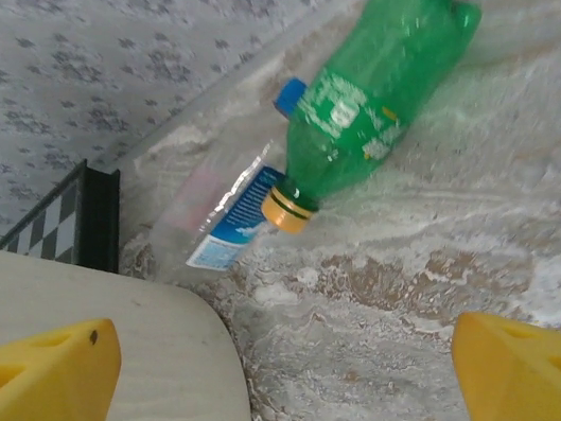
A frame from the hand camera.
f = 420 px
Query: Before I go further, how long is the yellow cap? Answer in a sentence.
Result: Measured along its longest side, the yellow cap is about 2.8 cm.
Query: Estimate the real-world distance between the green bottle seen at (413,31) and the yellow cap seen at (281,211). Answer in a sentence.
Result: As the crow flies, the green bottle seen at (413,31) to the yellow cap seen at (281,211) is 12.1 cm.
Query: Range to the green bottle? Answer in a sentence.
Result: The range from the camera to the green bottle is 20.7 cm.
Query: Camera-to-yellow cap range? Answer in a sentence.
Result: The depth of the yellow cap is 24.8 cm.
